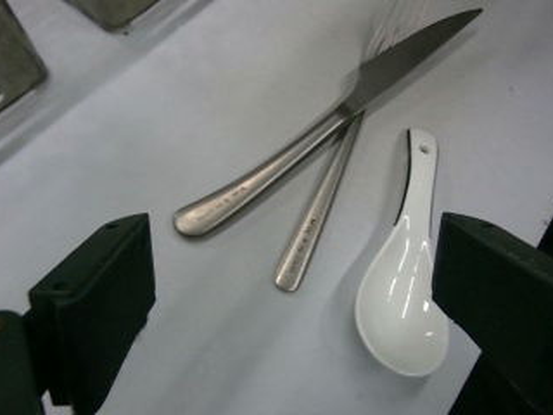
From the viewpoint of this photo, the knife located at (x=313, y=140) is 209 mm away.
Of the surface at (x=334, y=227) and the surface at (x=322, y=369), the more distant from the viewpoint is the surface at (x=334, y=227).
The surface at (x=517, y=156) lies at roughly 224 mm from the camera.
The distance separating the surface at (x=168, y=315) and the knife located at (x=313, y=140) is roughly 118 mm.
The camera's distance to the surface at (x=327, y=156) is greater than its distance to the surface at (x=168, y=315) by 40 mm.
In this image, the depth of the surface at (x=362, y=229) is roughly 195 mm.
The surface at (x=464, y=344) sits 180 mm from the camera.
